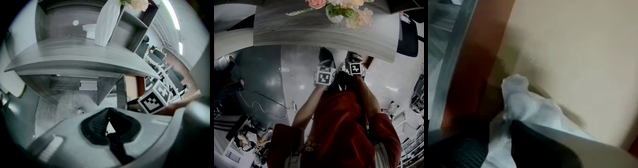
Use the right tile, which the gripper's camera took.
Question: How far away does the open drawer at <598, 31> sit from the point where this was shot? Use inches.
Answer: Approximately 3.9 inches.

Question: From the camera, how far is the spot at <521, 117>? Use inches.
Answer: Approximately 4.3 inches.

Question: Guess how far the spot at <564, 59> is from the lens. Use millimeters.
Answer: Maybe 103 millimeters.

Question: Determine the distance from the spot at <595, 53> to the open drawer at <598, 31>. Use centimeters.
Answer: Roughly 1.9 centimeters.

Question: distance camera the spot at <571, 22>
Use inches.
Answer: I'd estimate 3.9 inches.

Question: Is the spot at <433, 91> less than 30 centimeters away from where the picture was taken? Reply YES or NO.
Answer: NO

